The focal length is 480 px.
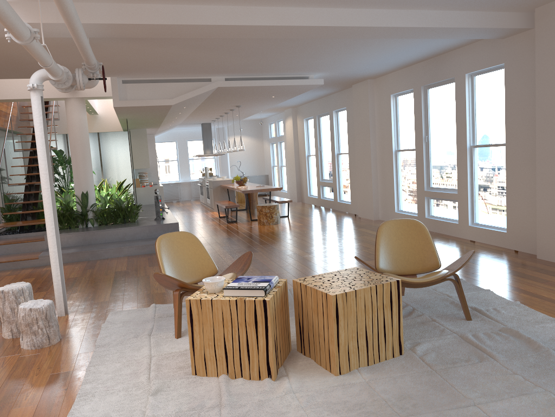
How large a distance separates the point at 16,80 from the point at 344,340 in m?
7.34

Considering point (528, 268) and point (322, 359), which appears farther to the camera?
point (528, 268)

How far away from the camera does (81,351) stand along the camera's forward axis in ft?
12.0

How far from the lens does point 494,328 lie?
3.54 m

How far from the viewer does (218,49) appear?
5858 millimetres

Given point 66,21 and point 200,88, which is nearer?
point 66,21

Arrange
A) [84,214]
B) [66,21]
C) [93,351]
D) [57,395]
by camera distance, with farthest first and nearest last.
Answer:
[84,214], [93,351], [66,21], [57,395]

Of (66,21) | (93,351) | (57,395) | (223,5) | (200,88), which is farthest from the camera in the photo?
(200,88)

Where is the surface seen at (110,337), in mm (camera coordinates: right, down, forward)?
(-1348, 1046, 3888)

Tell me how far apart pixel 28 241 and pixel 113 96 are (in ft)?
8.64

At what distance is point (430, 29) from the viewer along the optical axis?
5212mm

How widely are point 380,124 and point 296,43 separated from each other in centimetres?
374

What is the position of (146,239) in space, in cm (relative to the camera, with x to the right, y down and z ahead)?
(-216, 51, 791)

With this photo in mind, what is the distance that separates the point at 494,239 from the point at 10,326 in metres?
5.70

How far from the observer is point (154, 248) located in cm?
749

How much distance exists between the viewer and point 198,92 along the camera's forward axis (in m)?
7.56

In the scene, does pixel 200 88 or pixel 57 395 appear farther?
pixel 200 88

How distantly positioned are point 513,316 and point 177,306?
2.65 meters

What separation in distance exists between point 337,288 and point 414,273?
4.48 ft

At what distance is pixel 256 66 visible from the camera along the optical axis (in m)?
7.10

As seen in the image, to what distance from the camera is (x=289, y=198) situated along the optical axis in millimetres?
15133

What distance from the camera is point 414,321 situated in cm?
379

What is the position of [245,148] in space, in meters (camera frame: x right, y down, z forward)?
(-1.15, -2.17, 17.38)
